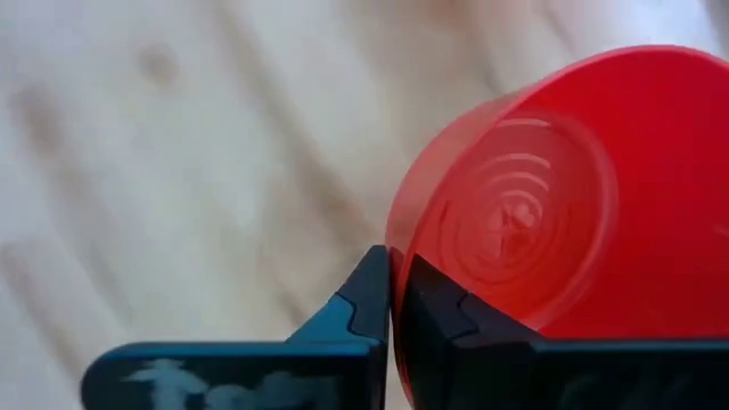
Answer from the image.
Question: Give the 3D distance separating point (136, 107) and point (728, 230).
[a] 13.9 centimeters
[b] 25.0 centimeters
Answer: b

Question: How far does the camera sit from point (58, 302)?
[a] 9.0 centimeters
[b] 19.5 centimeters
Answer: b

Question: Please tell me the depth of point (31, 380) as seen from the camera.
[a] 4.3 centimeters
[b] 2.0 centimeters
[c] 9.3 centimeters
[d] 19.8 centimeters
Answer: d

Question: Of the two, point (493, 89) and point (588, 328), which is closest to the camera?
[a] point (588, 328)
[b] point (493, 89)
Answer: a

